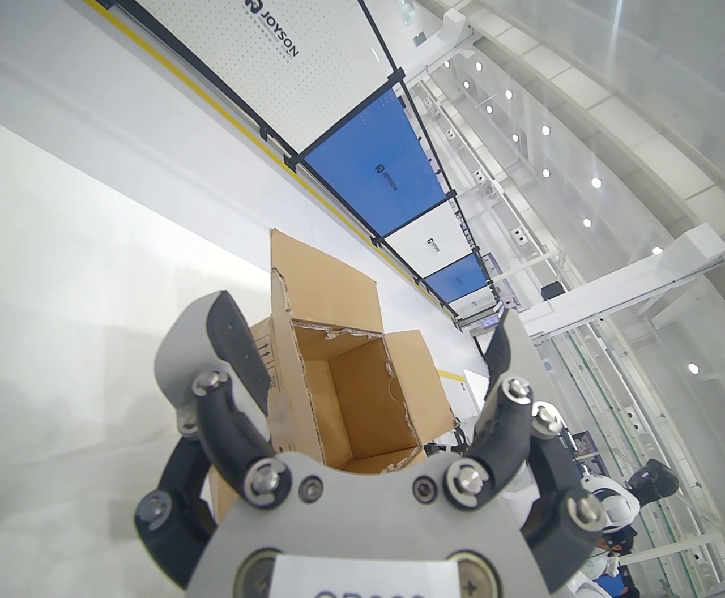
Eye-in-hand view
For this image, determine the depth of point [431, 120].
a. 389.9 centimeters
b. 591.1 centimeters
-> b. 591.1 centimeters
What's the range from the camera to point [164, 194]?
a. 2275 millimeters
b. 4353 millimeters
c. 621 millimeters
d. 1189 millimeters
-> d. 1189 millimeters
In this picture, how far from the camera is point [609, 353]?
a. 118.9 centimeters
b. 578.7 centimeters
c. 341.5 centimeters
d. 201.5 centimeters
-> b. 578.7 centimeters
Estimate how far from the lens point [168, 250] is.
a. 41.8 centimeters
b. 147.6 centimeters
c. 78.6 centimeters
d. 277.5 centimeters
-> a. 41.8 centimeters
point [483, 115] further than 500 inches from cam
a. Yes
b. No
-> b. No
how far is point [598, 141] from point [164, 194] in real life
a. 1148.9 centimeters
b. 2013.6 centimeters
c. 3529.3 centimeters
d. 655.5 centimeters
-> d. 655.5 centimeters
